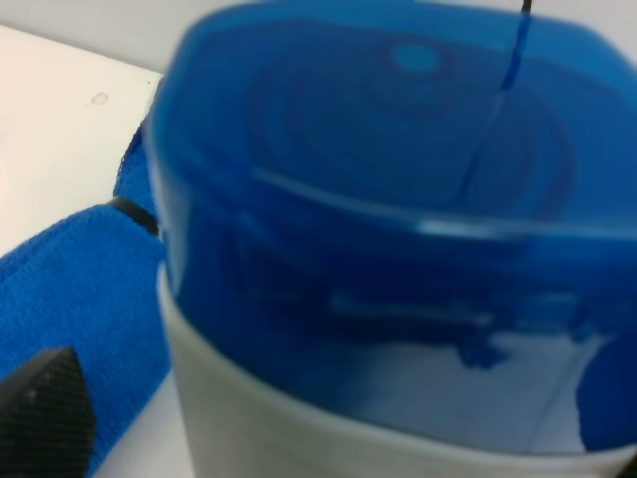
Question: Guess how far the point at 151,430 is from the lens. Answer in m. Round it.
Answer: About 0.21 m

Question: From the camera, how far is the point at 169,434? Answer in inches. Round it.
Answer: About 8 in

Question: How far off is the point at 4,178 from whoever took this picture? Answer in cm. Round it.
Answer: About 28 cm

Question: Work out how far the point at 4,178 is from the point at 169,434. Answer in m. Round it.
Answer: About 0.15 m

